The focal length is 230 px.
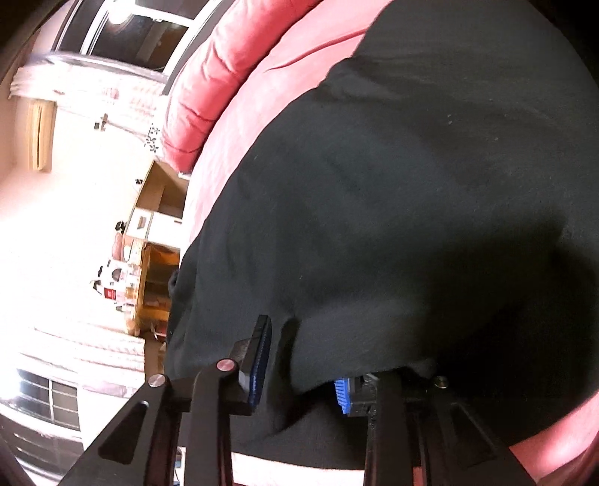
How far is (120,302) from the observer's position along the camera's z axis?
1.180 m

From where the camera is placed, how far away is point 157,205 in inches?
69.45

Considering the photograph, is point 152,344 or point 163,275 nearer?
point 152,344

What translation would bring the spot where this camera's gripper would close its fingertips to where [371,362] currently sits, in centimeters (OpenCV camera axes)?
(2.5, -0.1, -5.6)

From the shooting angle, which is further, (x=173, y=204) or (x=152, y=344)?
(x=173, y=204)

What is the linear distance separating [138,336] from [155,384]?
60.54 inches

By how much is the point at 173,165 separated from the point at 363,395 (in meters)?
0.835

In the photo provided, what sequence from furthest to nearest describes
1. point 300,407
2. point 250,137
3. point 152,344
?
point 152,344
point 250,137
point 300,407

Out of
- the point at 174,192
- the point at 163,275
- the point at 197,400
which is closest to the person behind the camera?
the point at 197,400

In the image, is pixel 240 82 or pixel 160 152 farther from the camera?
pixel 160 152

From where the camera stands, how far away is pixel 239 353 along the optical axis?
87 millimetres

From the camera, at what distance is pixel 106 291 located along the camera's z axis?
109.4 centimetres

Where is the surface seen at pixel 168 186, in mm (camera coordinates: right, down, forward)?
(-1304, -748, 1978)

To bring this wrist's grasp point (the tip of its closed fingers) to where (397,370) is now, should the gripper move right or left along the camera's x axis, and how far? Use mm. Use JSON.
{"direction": "right", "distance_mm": 35}

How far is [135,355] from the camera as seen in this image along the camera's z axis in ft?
3.511

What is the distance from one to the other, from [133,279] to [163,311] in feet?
1.031

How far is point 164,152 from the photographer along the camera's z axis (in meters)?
0.606

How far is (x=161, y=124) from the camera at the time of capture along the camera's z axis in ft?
1.831

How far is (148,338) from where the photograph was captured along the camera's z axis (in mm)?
1246

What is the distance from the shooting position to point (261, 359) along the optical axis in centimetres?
8.7

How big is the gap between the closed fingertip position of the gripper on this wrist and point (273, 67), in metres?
0.407

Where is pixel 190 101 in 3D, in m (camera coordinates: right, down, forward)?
(-0.301, -0.450, 0.480)

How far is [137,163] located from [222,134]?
6.444ft

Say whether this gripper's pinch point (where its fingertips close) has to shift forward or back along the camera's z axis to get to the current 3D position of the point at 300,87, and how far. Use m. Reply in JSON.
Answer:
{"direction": "forward", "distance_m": 0.055}

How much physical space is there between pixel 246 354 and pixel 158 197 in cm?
222.1

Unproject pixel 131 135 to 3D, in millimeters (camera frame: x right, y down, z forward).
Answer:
(-1498, -1127, 1438)

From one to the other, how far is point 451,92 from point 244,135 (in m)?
0.273
